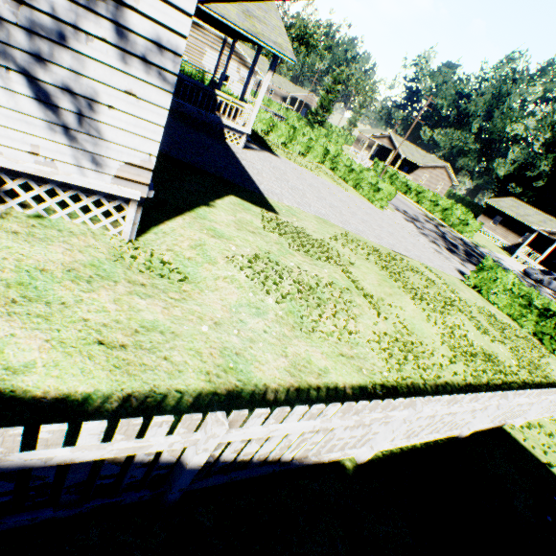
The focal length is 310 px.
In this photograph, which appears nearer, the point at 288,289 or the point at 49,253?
the point at 49,253

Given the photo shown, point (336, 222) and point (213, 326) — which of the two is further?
point (336, 222)

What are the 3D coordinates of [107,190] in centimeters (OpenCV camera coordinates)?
(-257, -133, 460)

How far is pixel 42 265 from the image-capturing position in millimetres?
4004

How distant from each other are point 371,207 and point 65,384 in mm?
23966

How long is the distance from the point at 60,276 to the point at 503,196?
76846 millimetres

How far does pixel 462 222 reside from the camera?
119 feet

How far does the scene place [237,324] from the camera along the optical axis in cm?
507

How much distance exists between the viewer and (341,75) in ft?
189

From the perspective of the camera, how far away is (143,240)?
557cm

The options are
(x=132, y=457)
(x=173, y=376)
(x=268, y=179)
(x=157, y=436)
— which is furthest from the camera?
(x=268, y=179)

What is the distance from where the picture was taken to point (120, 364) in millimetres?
3494

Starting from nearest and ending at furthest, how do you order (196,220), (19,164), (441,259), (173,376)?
(173,376) → (19,164) → (196,220) → (441,259)

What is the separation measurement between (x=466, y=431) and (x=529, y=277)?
1392 inches

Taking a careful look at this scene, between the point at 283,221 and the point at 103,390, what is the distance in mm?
6705

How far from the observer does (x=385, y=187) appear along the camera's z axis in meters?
25.8

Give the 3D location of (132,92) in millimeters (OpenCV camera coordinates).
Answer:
(-1942, -2485, 4015)

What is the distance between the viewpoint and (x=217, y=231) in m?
6.64

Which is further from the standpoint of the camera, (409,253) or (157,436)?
(409,253)

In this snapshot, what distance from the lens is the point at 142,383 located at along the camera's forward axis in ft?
11.3

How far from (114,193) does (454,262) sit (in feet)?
76.3

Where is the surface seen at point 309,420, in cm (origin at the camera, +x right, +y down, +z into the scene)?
(28, 126, 278)

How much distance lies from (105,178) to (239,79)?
27589 millimetres
